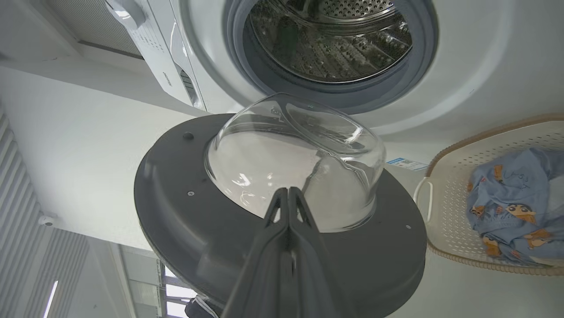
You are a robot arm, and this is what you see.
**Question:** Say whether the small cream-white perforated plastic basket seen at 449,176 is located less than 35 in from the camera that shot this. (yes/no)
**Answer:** yes

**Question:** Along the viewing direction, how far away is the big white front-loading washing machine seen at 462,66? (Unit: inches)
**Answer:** 11.4 in

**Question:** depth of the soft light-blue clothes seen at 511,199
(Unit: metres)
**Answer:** 0.349 m

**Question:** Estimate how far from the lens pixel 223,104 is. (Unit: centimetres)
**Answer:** 54.1 cm

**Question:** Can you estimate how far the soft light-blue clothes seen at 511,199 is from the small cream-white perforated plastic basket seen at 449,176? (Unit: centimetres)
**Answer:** 13.0 cm

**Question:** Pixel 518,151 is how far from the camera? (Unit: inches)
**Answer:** 14.0 in

